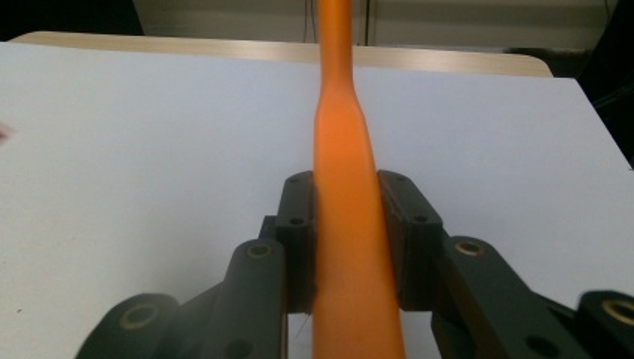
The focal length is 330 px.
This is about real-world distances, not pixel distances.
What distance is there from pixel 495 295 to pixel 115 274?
0.19 metres

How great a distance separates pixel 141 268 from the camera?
181 mm

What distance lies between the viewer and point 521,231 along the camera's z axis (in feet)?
0.60

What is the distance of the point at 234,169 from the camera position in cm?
23.6

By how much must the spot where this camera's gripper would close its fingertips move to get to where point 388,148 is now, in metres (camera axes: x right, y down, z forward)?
(0.045, -0.029, 0.131)

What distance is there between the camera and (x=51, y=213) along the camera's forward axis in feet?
0.71

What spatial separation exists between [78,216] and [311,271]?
8.05 inches

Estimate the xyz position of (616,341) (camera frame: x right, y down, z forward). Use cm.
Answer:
(4.6, 2.5, 5.0)

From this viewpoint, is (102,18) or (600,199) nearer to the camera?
(600,199)

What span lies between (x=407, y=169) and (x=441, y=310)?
0.16 meters

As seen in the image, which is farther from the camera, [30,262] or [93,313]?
[30,262]

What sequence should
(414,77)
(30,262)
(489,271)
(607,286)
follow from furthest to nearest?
(414,77), (30,262), (607,286), (489,271)

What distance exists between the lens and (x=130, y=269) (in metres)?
0.18

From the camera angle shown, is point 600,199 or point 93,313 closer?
point 93,313

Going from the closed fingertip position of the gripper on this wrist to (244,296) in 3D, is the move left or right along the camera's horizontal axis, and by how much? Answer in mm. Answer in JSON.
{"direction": "left", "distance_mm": 22}

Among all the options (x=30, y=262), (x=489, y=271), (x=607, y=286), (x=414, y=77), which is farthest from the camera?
(x=414, y=77)

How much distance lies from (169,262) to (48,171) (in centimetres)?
15.0

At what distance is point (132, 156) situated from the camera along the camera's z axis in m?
0.26

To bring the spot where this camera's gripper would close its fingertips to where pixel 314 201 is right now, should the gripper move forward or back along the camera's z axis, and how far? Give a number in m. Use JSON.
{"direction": "back", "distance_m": 0.018}

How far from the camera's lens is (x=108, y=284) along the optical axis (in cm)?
17.5

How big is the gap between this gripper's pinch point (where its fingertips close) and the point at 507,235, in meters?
0.12

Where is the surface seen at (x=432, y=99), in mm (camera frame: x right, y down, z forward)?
(103, -70, 286)

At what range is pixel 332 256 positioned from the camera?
3.34 inches

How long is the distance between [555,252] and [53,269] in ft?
0.91

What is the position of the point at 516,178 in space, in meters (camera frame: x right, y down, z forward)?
(0.131, 0.000, 0.212)

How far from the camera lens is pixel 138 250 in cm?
19.0

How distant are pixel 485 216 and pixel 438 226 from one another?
0.451 feet
